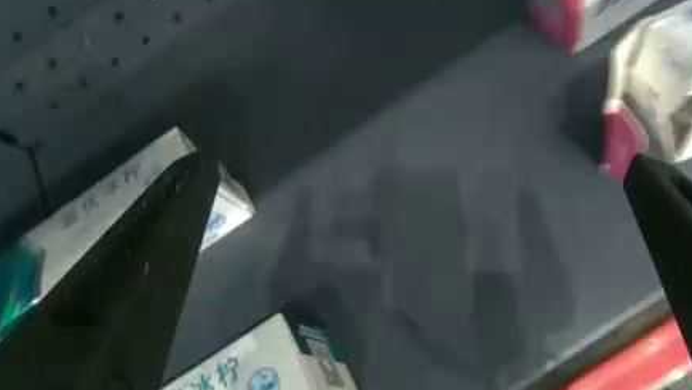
the surface at 571,58 depth (from camera): 26 centimetres
the surface at 496,203 depth from viewpoint: 25 centimetres
camera range to the surface at 494,270: 24 centimetres
estimated depth of the surface at 302,310: 26 centimetres
